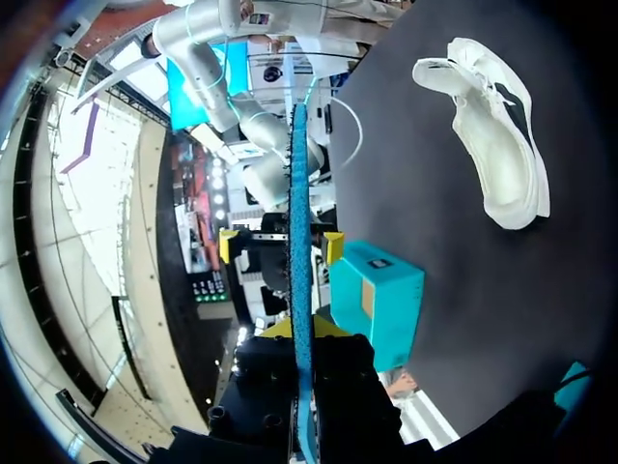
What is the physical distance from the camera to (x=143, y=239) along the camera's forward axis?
396.9 centimetres

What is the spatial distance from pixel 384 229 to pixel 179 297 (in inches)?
245.41

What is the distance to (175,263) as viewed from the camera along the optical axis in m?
5.08

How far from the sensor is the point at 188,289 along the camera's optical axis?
17.878 ft

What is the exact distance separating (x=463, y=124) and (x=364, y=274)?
0.37 m

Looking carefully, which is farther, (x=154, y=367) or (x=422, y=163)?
(x=154, y=367)

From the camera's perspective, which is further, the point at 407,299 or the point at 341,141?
the point at 341,141

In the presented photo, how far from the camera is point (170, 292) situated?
471.0 cm

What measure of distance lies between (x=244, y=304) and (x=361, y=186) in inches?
246.90

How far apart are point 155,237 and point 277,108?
4468 mm

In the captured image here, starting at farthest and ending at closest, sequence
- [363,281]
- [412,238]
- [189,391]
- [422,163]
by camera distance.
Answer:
[189,391] → [363,281] → [412,238] → [422,163]

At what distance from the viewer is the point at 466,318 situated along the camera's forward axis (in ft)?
0.91

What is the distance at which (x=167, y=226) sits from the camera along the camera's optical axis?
4.94 meters

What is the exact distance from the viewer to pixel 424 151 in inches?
14.02

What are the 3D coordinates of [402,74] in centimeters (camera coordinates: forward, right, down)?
(33.4, 22.7, -38.7)

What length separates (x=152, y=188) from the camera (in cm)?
420.0

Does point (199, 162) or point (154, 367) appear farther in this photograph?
point (199, 162)

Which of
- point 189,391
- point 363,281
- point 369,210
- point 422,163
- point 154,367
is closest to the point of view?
point 422,163

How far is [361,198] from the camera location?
72.0 cm

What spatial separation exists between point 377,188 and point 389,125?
20.2cm

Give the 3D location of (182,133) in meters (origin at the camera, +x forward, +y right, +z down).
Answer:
(4.890, -3.883, -3.186)

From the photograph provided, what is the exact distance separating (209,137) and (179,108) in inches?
179.85

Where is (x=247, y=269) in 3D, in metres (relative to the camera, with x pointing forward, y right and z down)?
(5.929, -1.790, 0.981)
